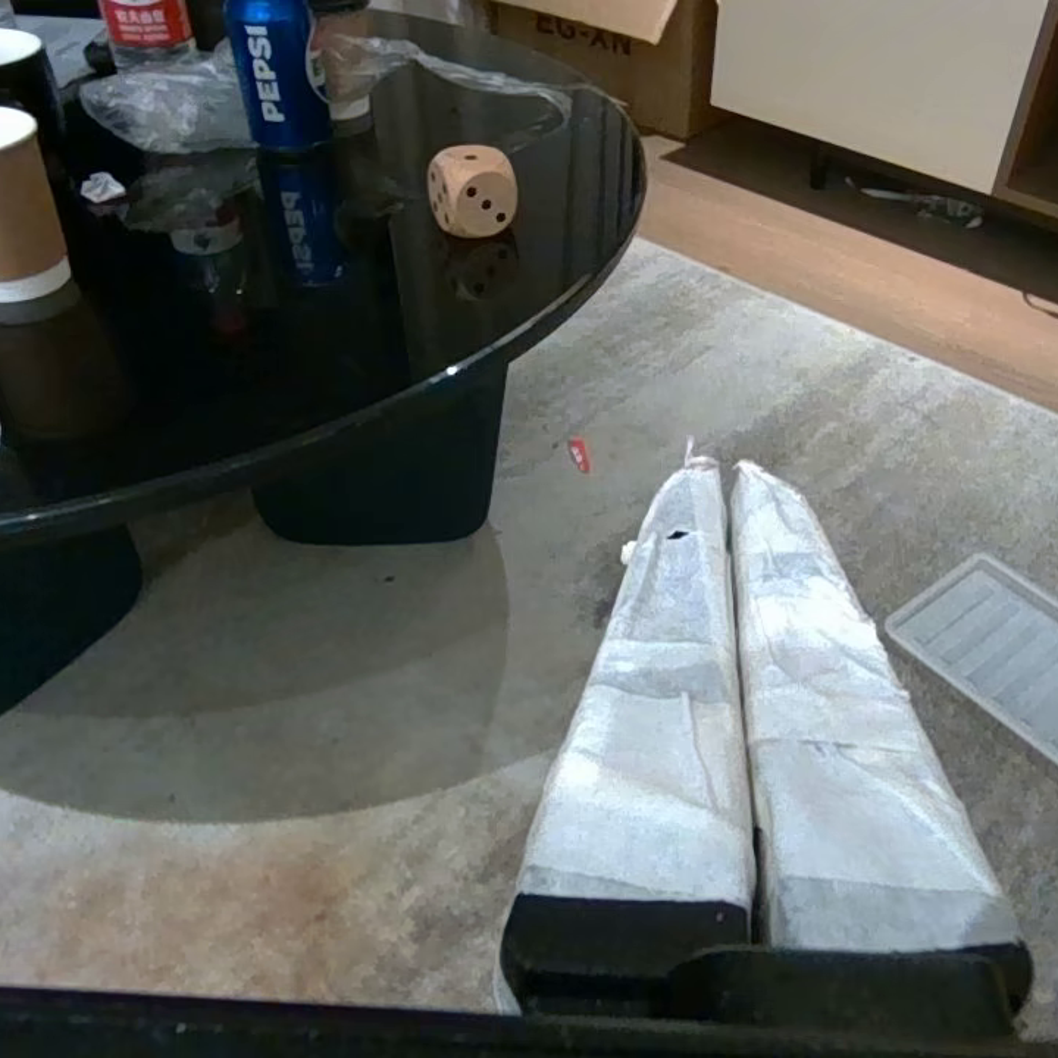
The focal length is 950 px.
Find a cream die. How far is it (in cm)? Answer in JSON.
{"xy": [473, 188], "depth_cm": 63.1}
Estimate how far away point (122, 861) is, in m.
0.770
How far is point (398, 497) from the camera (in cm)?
100.3
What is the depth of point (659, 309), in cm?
145.3
